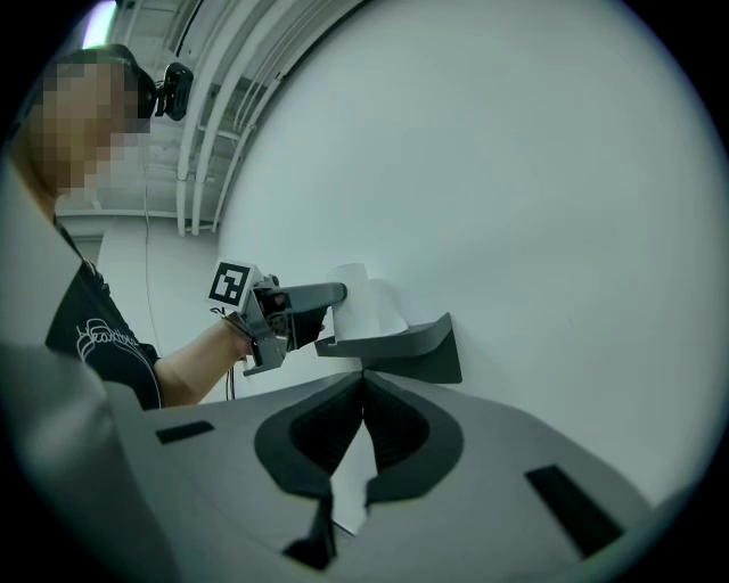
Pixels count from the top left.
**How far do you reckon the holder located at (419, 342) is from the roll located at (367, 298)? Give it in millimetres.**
107 millimetres

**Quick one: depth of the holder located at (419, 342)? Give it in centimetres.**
13.6 centimetres

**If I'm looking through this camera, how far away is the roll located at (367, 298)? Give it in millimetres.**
229 millimetres

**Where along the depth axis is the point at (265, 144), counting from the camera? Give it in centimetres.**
69.5 centimetres

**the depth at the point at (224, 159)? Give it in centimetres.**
120.1 centimetres

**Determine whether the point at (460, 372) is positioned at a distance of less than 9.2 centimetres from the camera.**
no

